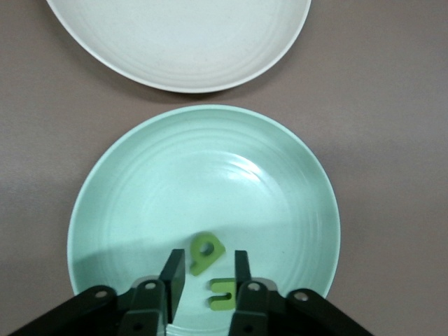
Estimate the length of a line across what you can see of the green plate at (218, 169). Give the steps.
Actual span ≈ 19.5 cm
Opposite edges: (71, 220), (339, 220)
Span in pixels = 339 − 71 = 268 px
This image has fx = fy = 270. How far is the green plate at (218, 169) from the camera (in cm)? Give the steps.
Depth = focal length × actual span ÷ span in pixels = 270 × 19.5 ÷ 268 = 19.6 cm
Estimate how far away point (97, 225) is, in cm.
18.9
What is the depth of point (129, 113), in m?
0.208
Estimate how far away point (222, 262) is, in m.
0.218
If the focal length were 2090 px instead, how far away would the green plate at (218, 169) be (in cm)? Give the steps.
Depth = focal length × actual span ÷ span in pixels = 2090 × 19.5 ÷ 268 = 152.1 cm
